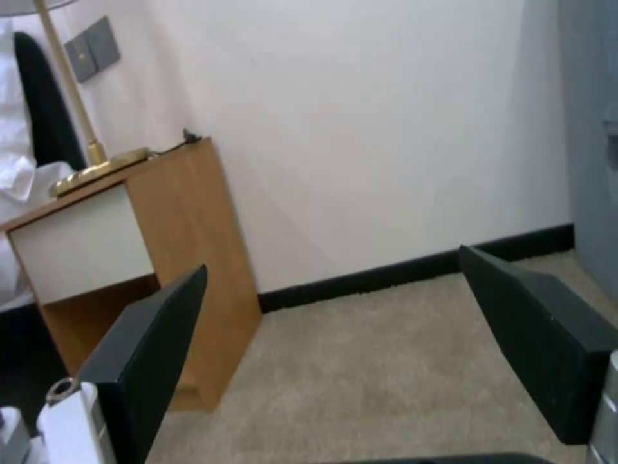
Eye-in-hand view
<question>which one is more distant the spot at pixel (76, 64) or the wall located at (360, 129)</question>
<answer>The spot at pixel (76, 64) is further away.</answer>
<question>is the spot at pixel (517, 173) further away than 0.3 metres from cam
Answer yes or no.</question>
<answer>Yes.</answer>
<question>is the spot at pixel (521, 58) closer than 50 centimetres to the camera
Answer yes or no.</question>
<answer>No.</answer>
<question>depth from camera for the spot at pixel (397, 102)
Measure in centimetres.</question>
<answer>73.9 centimetres.</answer>
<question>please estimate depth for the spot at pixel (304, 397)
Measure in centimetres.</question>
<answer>Somewhere near 64.8 centimetres.</answer>
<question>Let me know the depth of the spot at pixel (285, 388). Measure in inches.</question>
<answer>About 27.1 inches.</answer>
